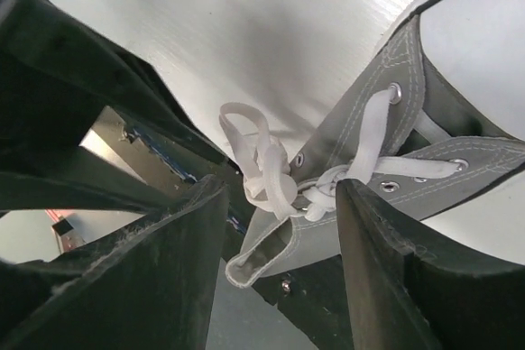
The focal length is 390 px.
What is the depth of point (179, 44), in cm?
32.0
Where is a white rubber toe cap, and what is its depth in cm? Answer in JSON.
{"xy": [509, 33], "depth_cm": 13.3}
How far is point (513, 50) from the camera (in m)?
0.13
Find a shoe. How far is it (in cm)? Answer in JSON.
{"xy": [488, 83], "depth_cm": 14.3}
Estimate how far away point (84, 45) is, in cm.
15.8
